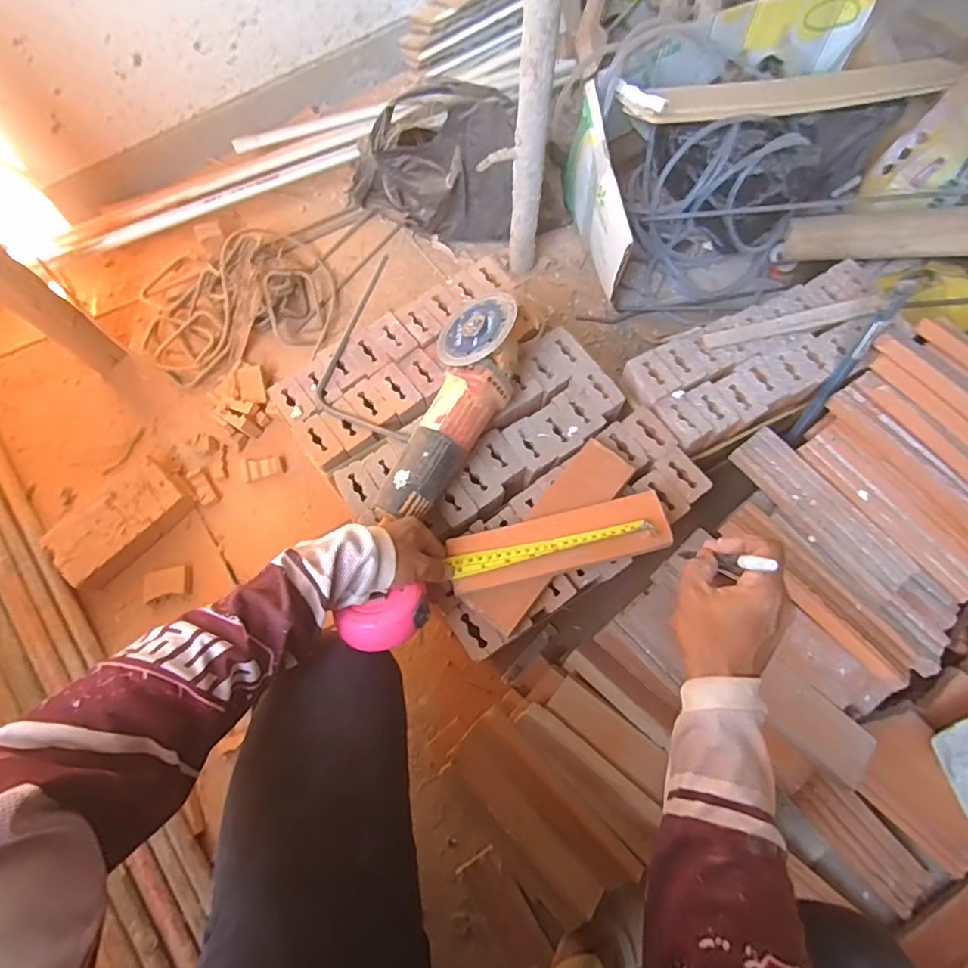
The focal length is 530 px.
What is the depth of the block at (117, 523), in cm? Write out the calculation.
Opposite edges: (58, 571), (179, 475)
Real size ≈ 23.6 cm
Apparent size = √((179 - 58)² + (571 - 475)²) = 154 px
Distance = focal length · real size / apparent size = 530 · 23.6 / 154 = 81.2 cm
